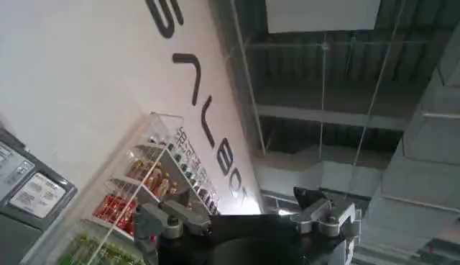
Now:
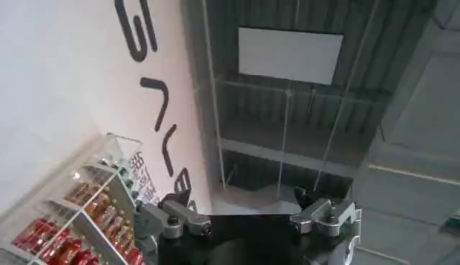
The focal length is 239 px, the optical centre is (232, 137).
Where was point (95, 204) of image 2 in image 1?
[151, 179]
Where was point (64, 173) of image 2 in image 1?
[121, 154]
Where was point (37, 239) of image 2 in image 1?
[112, 210]
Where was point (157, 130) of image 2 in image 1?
[194, 104]
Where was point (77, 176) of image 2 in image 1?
[132, 155]
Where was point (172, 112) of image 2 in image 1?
[206, 84]
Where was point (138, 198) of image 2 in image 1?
[186, 170]
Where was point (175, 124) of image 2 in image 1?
[210, 96]
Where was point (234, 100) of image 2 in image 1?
[266, 63]
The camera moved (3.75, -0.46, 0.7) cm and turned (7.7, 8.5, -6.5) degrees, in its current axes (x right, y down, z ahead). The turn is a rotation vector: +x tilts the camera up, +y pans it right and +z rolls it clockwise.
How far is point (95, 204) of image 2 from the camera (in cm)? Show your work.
In image 1: (151, 179)
Lens distortion: small
Without the rotation = (151, 179) rotated by (-7.7, -8.5, 6.5) degrees = (99, 204)
Disparity in x = 99 - 95 = 4 px, too small to triangulate
Estimated depth ≈ 172.4 cm
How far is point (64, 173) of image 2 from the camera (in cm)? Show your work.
In image 1: (121, 154)
Lens distortion: small
Without the rotation = (121, 154) rotated by (-7.7, -8.5, 6.5) degrees = (69, 173)
Disparity in x = 69 - 64 = 5 px, too small to triangulate
Estimated depth ≈ 171.8 cm
